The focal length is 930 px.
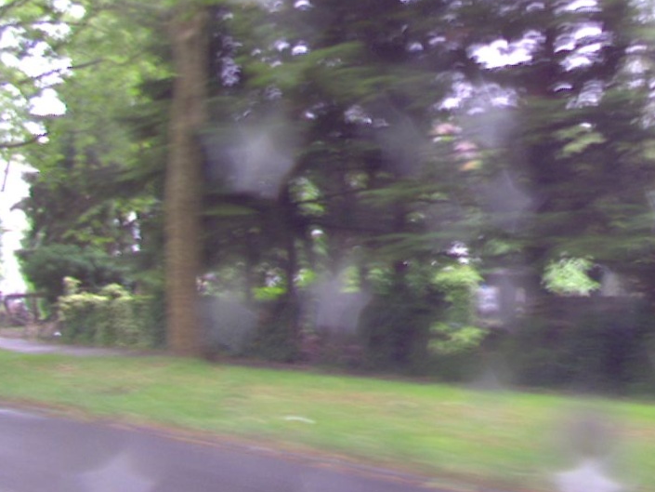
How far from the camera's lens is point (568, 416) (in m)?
8.27

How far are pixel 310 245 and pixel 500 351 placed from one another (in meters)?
10.3

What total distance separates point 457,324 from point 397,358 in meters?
2.36

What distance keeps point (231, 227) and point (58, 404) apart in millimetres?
8223

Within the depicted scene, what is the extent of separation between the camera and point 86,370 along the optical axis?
1588 cm

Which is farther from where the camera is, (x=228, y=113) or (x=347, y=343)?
(x=347, y=343)

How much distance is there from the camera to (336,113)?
19678 mm

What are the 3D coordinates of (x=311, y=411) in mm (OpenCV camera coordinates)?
(-139, 1636, 9574)

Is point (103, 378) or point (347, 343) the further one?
point (347, 343)

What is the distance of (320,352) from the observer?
85.7 feet

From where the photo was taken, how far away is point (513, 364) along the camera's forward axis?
17.5 metres

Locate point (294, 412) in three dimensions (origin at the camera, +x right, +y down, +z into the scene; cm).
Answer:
(-32, 170, 986)

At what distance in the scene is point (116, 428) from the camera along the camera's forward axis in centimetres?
1076

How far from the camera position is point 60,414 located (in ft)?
39.4

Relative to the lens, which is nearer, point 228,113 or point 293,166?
point 228,113

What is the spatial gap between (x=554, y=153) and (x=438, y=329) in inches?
170

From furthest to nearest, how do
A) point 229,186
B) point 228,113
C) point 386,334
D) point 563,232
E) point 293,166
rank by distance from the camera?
1. point 293,166
2. point 386,334
3. point 228,113
4. point 229,186
5. point 563,232

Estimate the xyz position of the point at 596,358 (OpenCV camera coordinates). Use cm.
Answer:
(472, 192, 1581)

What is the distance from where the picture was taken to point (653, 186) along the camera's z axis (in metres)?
16.1

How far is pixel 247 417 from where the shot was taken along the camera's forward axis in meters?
9.52

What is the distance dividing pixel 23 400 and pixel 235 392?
334cm

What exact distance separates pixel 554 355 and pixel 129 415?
8487 millimetres

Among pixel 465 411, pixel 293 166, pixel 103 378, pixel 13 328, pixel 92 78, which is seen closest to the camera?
pixel 465 411
